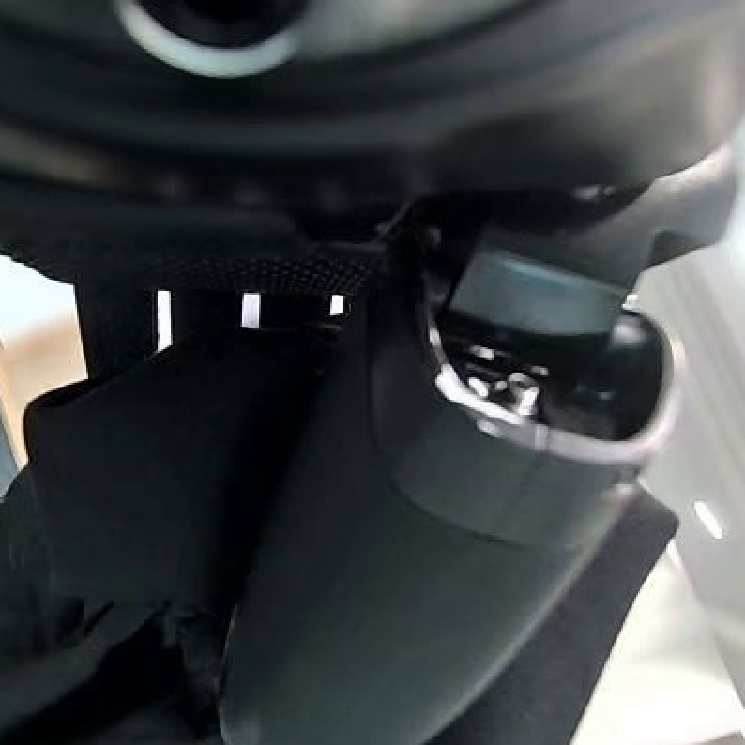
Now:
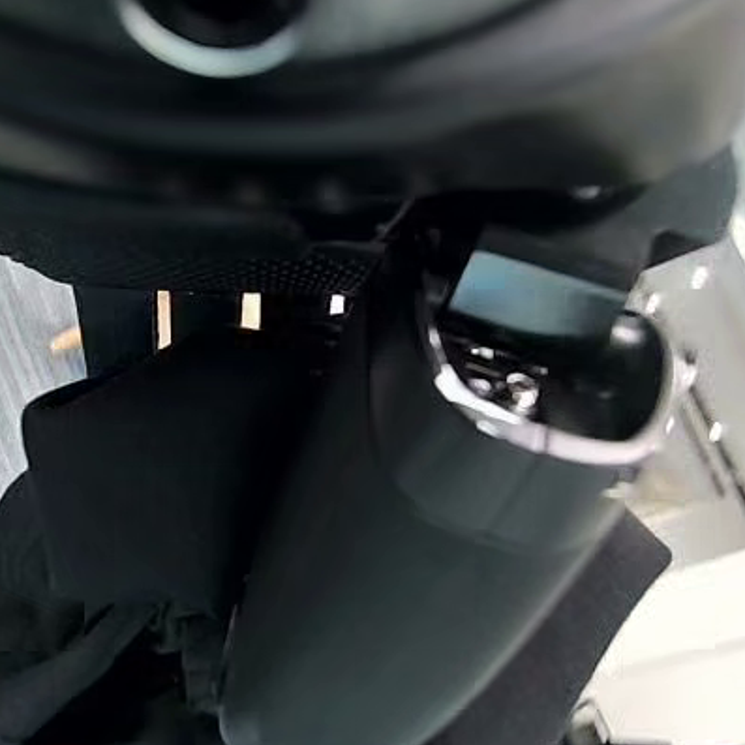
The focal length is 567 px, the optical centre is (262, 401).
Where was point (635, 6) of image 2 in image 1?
on the gripper
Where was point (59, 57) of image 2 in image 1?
on the gripper
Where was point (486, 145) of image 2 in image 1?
on the gripper
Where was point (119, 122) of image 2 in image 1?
on the gripper
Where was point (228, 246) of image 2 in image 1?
on the gripper
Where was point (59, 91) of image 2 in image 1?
on the gripper
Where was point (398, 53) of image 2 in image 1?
on the gripper
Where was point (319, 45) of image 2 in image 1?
on the gripper
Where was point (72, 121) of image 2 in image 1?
on the gripper
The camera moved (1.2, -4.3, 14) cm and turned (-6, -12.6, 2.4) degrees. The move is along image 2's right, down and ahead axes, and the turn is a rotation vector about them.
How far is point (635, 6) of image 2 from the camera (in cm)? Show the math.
Match in image 1: it moves with the camera, so can't triangulate
Depth ≈ 4.5 cm
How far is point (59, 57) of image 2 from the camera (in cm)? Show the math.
Match in image 1: it moves with the camera, so can't triangulate
Depth ≈ 4.6 cm
